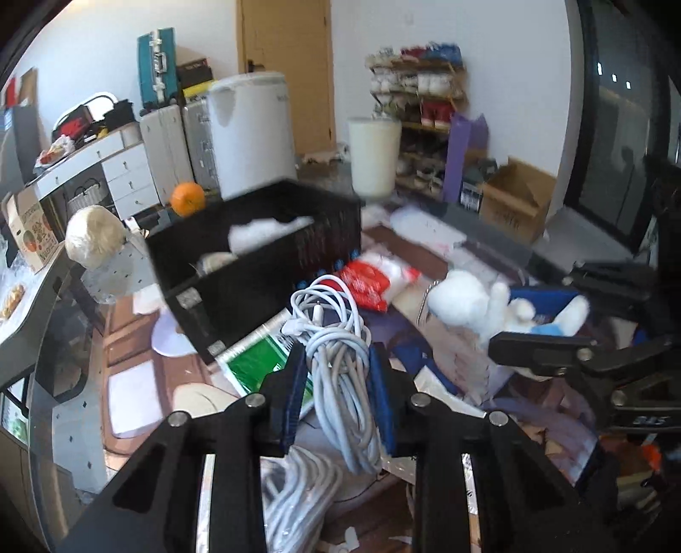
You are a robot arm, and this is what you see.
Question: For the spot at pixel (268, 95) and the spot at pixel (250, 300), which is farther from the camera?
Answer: the spot at pixel (268, 95)

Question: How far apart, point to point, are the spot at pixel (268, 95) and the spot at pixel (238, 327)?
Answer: 34.2 cm

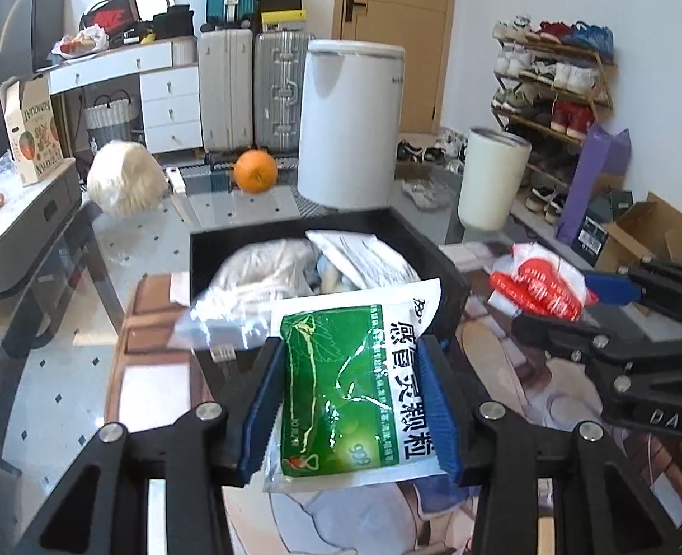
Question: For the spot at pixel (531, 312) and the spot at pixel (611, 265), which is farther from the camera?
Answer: the spot at pixel (611, 265)

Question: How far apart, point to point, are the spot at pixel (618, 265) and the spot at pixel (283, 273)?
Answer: 138.6 cm

